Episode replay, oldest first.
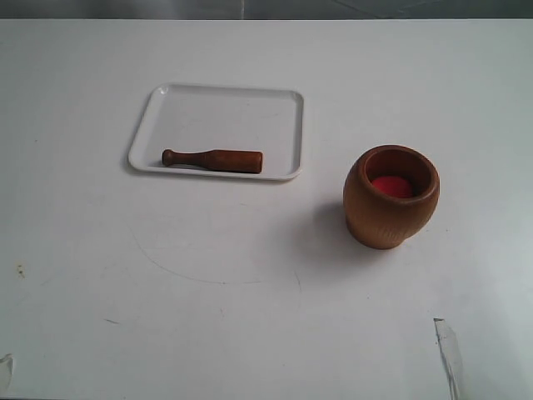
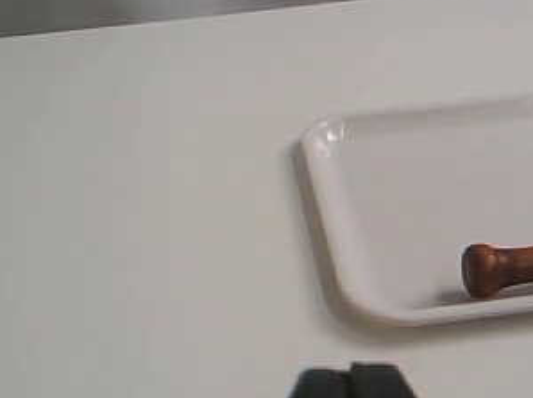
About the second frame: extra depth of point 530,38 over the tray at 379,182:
0.110 meters
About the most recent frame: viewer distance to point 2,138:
0.567 meters
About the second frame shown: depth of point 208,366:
0.392 meters
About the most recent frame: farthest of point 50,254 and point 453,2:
point 453,2
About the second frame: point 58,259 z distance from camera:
0.468 meters
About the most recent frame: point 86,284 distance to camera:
0.449 meters
